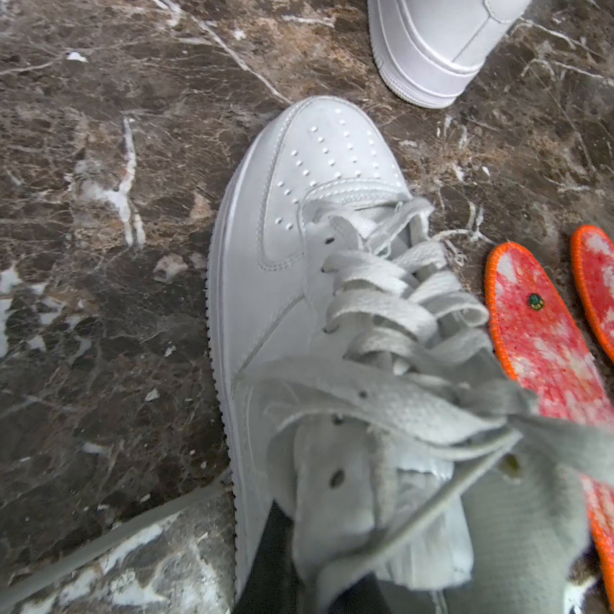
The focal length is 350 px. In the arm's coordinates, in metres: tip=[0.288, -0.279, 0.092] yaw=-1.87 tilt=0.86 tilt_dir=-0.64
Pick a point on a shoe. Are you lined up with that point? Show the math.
Shoe: at (432, 39)
Spot straight below the gripper: (303, 492)
Error right in the image ≈ 0.101 m
Error up in the image ≈ 0.240 m
Image right, in the arm's axes = (cos(yaw), sin(yaw)) = (cos(-1.87), sin(-1.87)) = (-0.295, -0.956)
Image up, in the arm's axes = (-sin(yaw), cos(yaw)) = (0.956, -0.295)
Move = error right · image right + error up · image up = 0.101 · (-0.295, -0.956) + 0.240 · (0.956, -0.295) = (0.200, -0.167) m
Target = tip + move = (0.288, -0.279) + (0.200, -0.167) = (0.488, -0.446) m
Distance to move = √(0.200² + (-0.167)²) = 0.261 m
Lined up (within 0.02 m)? 0.261 ≥ 0.02, so no
